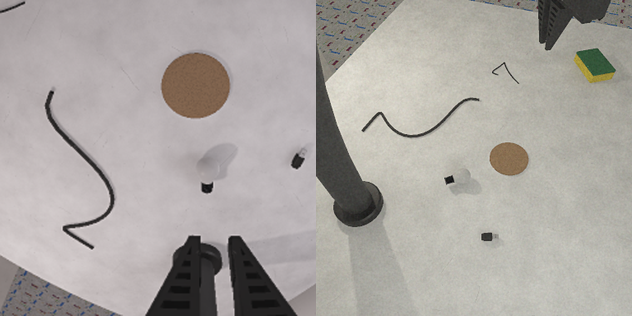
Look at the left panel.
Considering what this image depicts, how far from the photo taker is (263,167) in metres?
0.426

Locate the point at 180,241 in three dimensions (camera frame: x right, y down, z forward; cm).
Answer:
(3.6, 14.4, 51.8)

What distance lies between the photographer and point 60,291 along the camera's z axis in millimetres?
1954

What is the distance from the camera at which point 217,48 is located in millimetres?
345

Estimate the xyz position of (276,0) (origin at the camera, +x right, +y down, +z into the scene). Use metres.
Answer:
(0.133, -0.184, 0.306)

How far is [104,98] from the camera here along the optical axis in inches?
15.45

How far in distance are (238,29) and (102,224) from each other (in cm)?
36.9

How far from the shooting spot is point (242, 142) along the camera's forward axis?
1.338ft

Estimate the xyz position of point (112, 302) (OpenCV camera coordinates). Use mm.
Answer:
(-112, 327, 646)

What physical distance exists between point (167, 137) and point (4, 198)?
1.051ft

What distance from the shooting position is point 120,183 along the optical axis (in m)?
0.462

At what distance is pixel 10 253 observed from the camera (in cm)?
59.0

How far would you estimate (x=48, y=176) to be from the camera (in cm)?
46.8

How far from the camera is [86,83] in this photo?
38.4 centimetres
